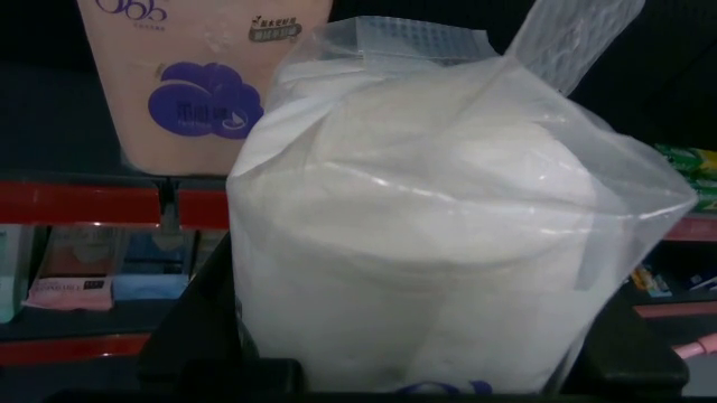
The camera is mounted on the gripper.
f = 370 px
Q: What distance separates pixel (81, 81) from the camera in centimetres?
A: 35.4 centimetres
Q: How far does pixel (198, 114) sit from pixel (185, 53) in centimetres?
A: 4.9 centimetres
Q: Please report the distance between the lens and pixel (161, 291). Answer in centimetres.
A: 63.6 centimetres
Q: Looking at this photo, what's the depth of pixel (138, 141) in centimetres?
A: 27.7 centimetres
Q: For pixel (35, 208) and pixel (198, 114), which is farther from the camera?
A: Pixel (35, 208)
Q: Of pixel (185, 53) and pixel (617, 109), which one is farther from the camera?
A: Pixel (617, 109)
